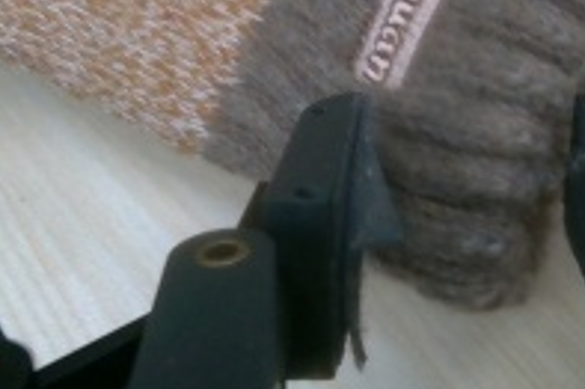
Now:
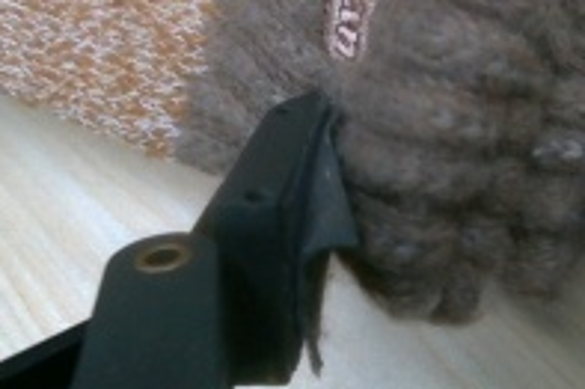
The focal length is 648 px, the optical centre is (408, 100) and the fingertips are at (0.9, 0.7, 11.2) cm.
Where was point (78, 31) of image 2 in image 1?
[130, 37]
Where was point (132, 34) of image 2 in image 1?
[176, 44]
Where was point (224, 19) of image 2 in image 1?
[258, 38]
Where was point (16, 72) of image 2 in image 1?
[70, 67]
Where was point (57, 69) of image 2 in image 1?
[108, 68]
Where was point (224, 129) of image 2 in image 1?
[247, 134]
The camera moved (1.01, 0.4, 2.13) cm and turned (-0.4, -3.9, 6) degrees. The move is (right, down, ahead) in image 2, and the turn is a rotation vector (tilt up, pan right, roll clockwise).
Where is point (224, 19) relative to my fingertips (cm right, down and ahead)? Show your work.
Match in image 1: (258, 38)
Lens distortion: small
Without the rotation = (258, 38) rotated by (0.4, 3.9, -6) degrees = (298, 48)
Parallax in x = 298 - 224 = 74 px
Pixels from centre = 298 - 408 = -110 px
Depth = (focal length * move right - pixels from centre * move ahead) / parallax = (648 * 1.01 - (-110) * 2.13) / 74 = (654.48 - (-234.3)) / 74 = 888.78 / 74 = 12.0 cm
Right of the camera = (x - centre x) * depth / focal length = (224 - 408) * 12.0 / 648 = -3.4 cm
Down from the camera = (y - centre y) * depth / focal length = (19 - 100) * 12.0 / 648 = -1.5 cm
Offset = (right, down, depth) - fingertips = (-3.4, -1.5, 12.0) - (0.9, 0.7, 11.2) = (-4.3, -2.2, 0.8) cm
Between the fingers? maybe
